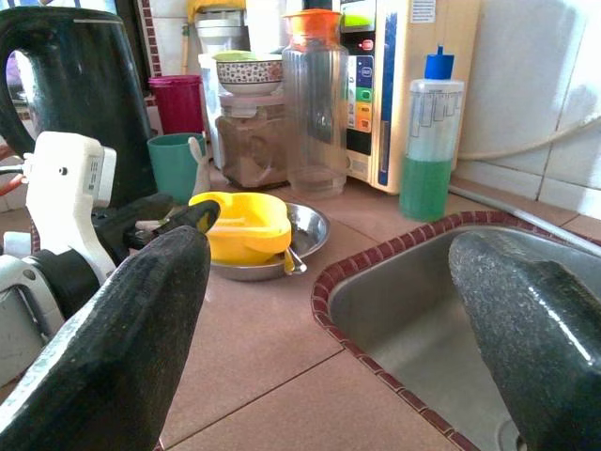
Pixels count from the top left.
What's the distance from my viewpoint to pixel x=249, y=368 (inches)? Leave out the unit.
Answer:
10.9
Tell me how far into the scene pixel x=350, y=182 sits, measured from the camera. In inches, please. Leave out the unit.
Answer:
24.1
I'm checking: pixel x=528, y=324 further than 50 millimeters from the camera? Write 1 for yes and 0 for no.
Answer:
1
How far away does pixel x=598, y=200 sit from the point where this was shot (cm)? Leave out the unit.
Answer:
47.2
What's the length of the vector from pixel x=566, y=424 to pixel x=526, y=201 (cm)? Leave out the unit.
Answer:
54.6
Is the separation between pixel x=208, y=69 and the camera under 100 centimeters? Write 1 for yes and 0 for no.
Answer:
1
